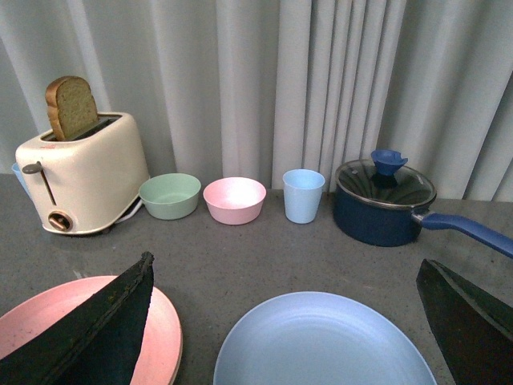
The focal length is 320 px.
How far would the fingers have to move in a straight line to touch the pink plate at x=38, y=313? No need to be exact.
Approx. 0.41 metres
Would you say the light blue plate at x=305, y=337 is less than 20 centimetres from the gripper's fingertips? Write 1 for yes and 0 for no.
0
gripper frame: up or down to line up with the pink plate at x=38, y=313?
Down
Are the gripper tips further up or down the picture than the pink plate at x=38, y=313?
Up
